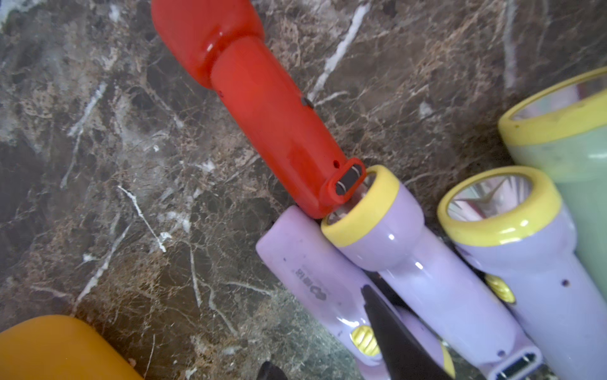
(1) For this photo, is pixel (x=427, y=240) or pixel (x=158, y=142) closer to the camera?
[a] pixel (x=427, y=240) [b] pixel (x=158, y=142)
Solution: a
(2) Is distance camera to the lilac flashlight at pixel (x=311, y=280) smaller than 15 centimeters?
[a] No [b] Yes
Solution: b
(3) Depth-wise, which is further back, pixel (x=367, y=239) or pixel (x=522, y=73)?
[a] pixel (x=522, y=73) [b] pixel (x=367, y=239)
Solution: a
(4) What's the depth of pixel (x=71, y=159) in this frame?
[a] 8.9 centimeters [b] 24.0 centimeters [c] 14.6 centimeters [d] 39.5 centimeters
Solution: c
